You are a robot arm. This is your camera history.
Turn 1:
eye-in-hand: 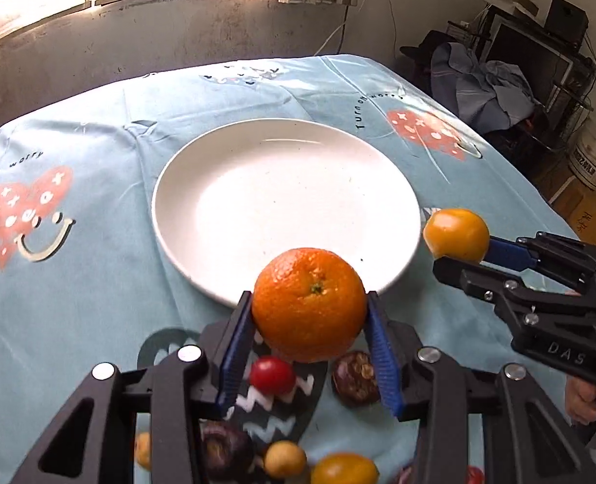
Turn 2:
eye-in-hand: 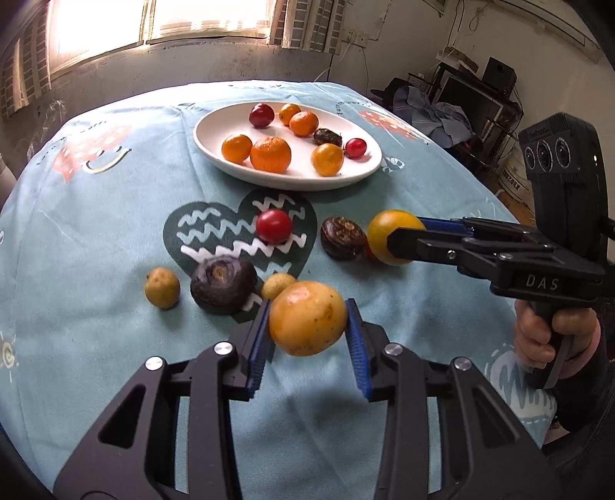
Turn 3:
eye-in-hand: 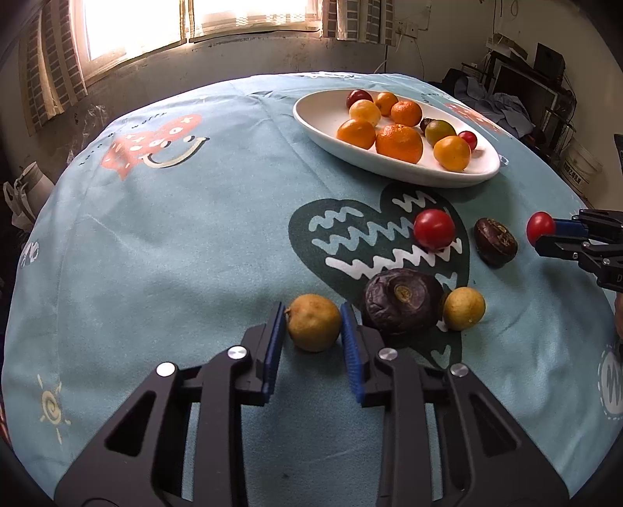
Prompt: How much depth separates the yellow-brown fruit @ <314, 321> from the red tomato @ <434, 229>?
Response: 41 mm

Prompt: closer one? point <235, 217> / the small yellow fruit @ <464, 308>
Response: the small yellow fruit @ <464, 308>

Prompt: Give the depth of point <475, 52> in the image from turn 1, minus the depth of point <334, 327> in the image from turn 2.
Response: 997 mm

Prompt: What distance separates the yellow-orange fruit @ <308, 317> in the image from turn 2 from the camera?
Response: 96 mm

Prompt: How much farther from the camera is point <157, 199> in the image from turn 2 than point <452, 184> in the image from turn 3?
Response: 30 mm

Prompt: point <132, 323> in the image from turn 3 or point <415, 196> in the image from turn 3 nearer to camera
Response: point <132, 323> in the image from turn 3

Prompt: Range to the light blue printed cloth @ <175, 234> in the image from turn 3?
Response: 149 mm

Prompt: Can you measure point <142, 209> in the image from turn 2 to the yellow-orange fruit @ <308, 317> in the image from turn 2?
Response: 200 mm

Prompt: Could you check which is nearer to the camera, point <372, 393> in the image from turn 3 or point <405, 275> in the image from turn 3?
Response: point <372, 393> in the image from turn 3

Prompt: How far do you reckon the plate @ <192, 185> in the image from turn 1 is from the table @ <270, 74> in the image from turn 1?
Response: 316 mm

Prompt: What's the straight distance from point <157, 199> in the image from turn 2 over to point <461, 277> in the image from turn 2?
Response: 325 mm

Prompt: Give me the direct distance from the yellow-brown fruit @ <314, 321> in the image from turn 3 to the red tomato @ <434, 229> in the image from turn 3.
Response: 102 mm

